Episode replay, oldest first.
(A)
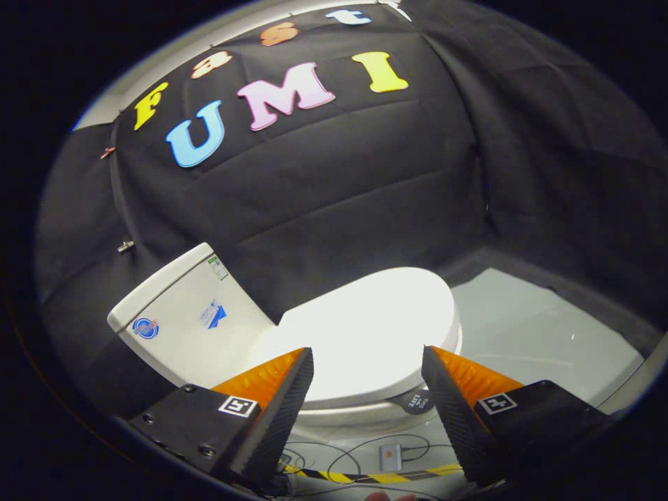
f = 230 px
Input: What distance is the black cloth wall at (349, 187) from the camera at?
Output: 0.776 m
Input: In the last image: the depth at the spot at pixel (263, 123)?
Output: 0.694 m
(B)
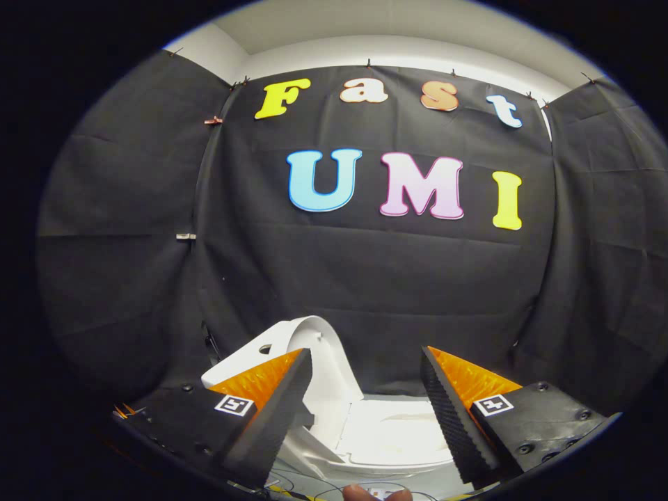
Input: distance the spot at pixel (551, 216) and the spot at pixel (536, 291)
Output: 0.415 m
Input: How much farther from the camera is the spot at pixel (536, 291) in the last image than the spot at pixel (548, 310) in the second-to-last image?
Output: 0.268 m
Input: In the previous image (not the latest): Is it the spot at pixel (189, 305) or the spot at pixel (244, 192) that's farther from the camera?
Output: the spot at pixel (244, 192)
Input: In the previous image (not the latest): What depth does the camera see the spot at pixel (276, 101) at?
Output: 0.660 m
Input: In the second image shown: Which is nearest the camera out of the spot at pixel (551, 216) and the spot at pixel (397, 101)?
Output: the spot at pixel (551, 216)
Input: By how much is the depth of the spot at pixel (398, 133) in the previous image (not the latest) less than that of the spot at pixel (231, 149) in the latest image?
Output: 0.301 m
